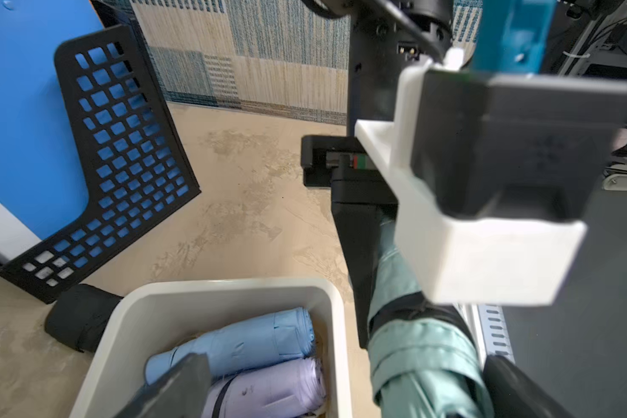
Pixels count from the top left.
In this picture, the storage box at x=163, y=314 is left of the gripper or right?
left
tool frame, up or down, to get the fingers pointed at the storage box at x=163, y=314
down
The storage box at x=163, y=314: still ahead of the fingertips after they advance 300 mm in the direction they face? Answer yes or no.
no
